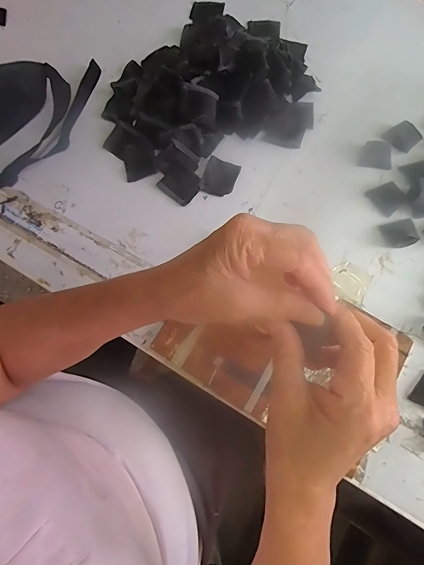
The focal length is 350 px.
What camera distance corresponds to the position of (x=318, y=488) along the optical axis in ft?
0.707

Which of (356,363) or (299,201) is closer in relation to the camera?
(356,363)

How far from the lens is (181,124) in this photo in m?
0.470

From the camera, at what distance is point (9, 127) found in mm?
504

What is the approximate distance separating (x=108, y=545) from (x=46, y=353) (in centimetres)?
14.5

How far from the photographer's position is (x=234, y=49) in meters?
0.463

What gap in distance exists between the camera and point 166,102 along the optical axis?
49.0 cm

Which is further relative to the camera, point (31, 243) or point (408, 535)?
point (408, 535)

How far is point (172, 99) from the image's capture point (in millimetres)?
481

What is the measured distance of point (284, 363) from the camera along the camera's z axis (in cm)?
22.2

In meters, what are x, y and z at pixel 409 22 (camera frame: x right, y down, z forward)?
(0.336, -0.443, 0.557)

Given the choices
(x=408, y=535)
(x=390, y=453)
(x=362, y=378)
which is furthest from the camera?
(x=408, y=535)

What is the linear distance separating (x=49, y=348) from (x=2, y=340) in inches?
1.91

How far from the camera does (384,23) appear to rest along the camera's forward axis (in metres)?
0.561

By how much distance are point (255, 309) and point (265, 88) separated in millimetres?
395

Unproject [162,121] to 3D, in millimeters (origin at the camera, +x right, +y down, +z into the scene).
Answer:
(-72, -235, 489)

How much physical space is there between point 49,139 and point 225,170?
263 millimetres

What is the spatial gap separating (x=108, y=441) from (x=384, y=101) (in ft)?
1.976

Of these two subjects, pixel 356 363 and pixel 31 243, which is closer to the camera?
pixel 356 363

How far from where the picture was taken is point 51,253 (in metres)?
0.485

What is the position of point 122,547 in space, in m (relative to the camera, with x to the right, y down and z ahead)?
(-0.067, 0.196, 0.283)

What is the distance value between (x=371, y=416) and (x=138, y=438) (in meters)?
0.314

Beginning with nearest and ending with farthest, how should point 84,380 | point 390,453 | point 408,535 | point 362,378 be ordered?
point 362,378 → point 390,453 → point 84,380 → point 408,535
